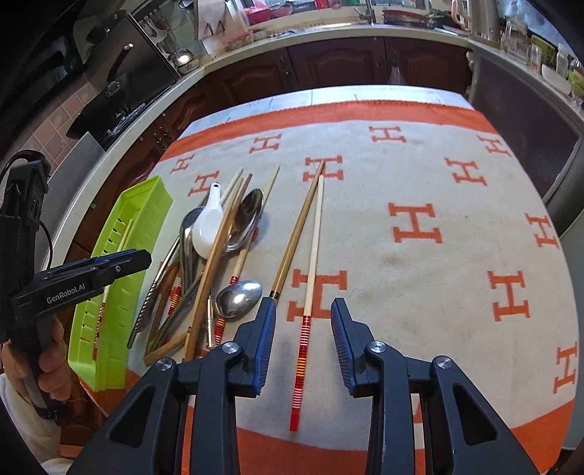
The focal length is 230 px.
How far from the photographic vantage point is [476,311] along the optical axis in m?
0.14

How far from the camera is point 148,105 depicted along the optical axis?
1.609 feet

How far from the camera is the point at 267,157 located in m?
0.29

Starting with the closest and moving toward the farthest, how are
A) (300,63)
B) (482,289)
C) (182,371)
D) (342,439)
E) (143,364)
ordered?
(182,371) < (342,439) < (482,289) < (143,364) < (300,63)

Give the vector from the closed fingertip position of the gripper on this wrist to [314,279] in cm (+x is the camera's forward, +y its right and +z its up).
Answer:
(5.6, 0.9, 1.3)

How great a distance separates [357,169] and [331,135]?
83 mm

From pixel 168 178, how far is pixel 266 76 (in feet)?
2.21

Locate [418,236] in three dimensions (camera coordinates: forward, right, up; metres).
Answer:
(0.181, 0.103, 0.013)

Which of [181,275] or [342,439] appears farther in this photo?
[181,275]

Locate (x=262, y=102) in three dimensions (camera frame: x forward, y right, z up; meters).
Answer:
(0.416, -0.088, 0.332)

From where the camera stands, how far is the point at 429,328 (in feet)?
0.47

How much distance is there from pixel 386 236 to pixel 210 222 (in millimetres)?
172

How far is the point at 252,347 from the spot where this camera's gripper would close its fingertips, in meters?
0.05

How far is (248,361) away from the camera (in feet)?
0.25

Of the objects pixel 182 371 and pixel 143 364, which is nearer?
pixel 182 371

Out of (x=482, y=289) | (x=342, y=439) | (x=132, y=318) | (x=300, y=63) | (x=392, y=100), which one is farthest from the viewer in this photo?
(x=300, y=63)

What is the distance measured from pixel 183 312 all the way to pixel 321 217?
16.8cm

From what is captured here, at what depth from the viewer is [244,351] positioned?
8.0 centimetres

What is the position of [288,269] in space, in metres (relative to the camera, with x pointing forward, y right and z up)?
(0.196, -0.012, -0.016)

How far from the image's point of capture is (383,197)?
21.0 cm

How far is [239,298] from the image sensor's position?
0.19 meters

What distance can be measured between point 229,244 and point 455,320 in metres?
0.21

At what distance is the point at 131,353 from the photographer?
0.19m

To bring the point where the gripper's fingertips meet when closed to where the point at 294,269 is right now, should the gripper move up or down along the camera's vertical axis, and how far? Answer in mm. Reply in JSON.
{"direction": "up", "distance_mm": 21}

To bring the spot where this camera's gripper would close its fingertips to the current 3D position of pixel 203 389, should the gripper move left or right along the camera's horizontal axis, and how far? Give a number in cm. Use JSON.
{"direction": "left", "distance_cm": 3.2}

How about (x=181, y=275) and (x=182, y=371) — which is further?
(x=181, y=275)

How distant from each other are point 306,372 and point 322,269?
3.36 inches
